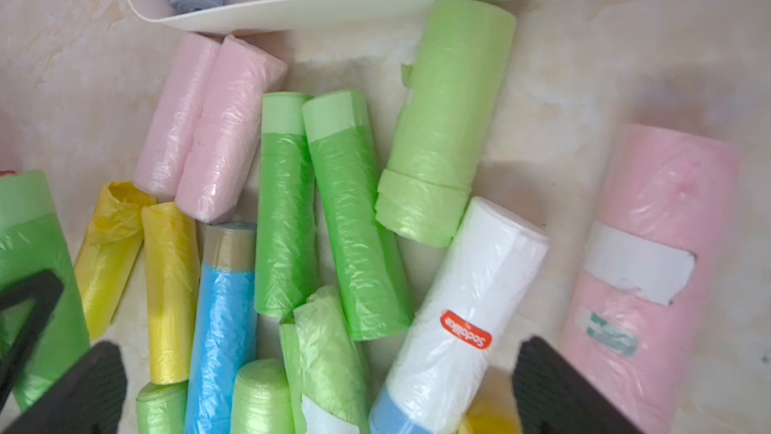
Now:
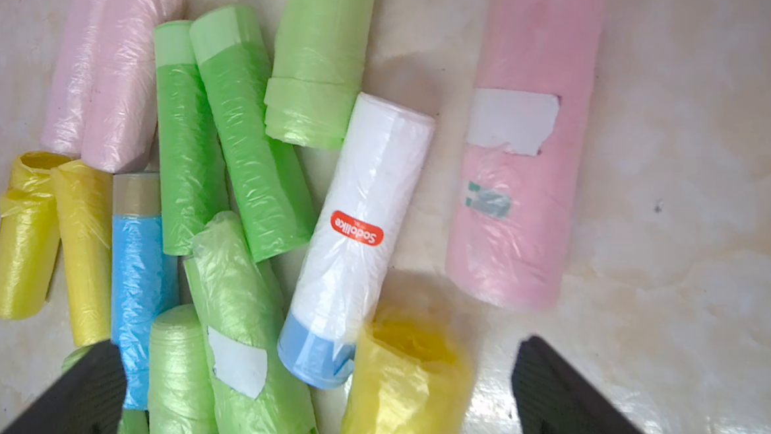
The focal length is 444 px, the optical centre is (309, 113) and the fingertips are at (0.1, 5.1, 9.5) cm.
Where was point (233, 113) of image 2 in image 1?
[344, 194]
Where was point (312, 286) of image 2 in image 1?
[415, 376]
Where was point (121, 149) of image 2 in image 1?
[217, 202]
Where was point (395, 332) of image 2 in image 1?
[484, 427]
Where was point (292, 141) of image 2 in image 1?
[406, 234]
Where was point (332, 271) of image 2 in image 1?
[437, 367]
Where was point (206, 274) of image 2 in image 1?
[306, 345]
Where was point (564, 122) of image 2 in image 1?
[696, 279]
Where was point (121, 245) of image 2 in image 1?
[211, 295]
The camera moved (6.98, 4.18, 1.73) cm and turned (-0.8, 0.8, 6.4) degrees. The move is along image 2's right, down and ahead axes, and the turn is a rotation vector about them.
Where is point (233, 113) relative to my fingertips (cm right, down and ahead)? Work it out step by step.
Same point in image 1: (344, 194)
Lens distortion: small
Corrected for the turn = (344, 194) rotated by (0.8, -0.8, -6.4) degrees = (346, 183)
Parallax in x = 346 - 233 = 113 px
Pixels from centre = 346 - 309 = 37 px
Depth = (focal length × move right - pixels from centre × move ahead) / parallax = (444 × 6.98 - 37 × 1.73) / 113 = (3099.12 - 64.01) / 113 = 3035.11 / 113 = 26.9 cm
Right of the camera = (x - centre x) × depth / focal length = (233 - 309) × 26.9 / 444 = -4.6 cm
Down from the camera = (y - centre y) × depth / focal length = (113 - 113) × 26.9 / 444 = 0.0 cm
From the fingertips = (right, down, depth) - fingertips = (-4.6, 0.0, 26.9) - (0.1, 5.1, 9.5) = (-4.7, -5.1, 17.4) cm
Between the fingers? no
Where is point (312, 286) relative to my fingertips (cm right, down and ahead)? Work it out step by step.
Same point in image 1: (415, 376)
Lens distortion: small
Corrected for the turn = (415, 376) rotated by (0.8, -0.8, -6.4) degrees = (436, 354)
Parallax in x = 436 - 312 = 124 px
Pixels from centre = 436 - 309 = 127 px
Depth = (focal length × move right - pixels from centre × move ahead) / parallax = (444 × 6.98 - 127 × 1.73) / 124 = (3099.12 - 219.71) / 124 = 2879.41 / 124 = 23.2 cm
Right of the camera ≈ 0.2 cm
Down from the camera ≈ 8.4 cm
From the fingertips = (right, down, depth) - fingertips = (0.2, 8.4, 23.2) - (0.1, 5.1, 9.5) = (0.1, 3.3, 13.7) cm
Between the fingers? no
